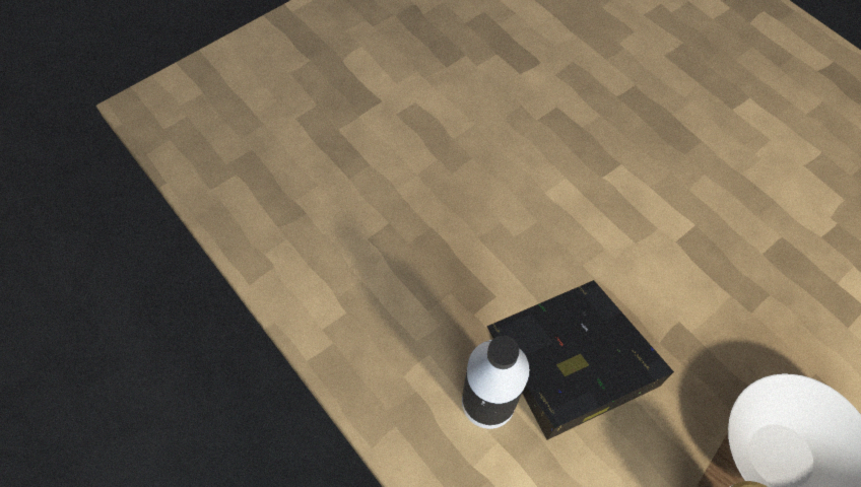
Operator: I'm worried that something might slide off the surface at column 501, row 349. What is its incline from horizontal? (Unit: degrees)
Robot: About 0°
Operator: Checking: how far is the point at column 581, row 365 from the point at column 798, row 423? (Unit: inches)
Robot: About 10.1 inches
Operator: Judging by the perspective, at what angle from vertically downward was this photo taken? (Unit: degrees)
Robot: About 28°
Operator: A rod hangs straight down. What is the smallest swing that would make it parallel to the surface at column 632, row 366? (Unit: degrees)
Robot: About 70°
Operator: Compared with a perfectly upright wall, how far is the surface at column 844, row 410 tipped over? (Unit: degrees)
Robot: About 35°
